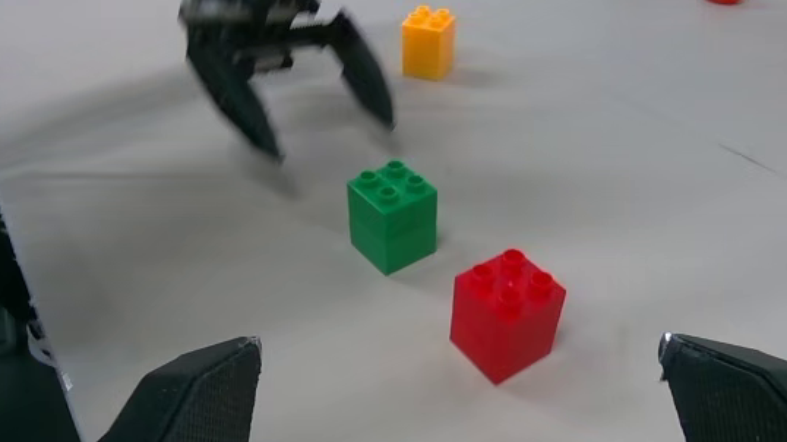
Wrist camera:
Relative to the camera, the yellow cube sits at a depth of 397 millimeters.
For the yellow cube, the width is 37 millimeters.
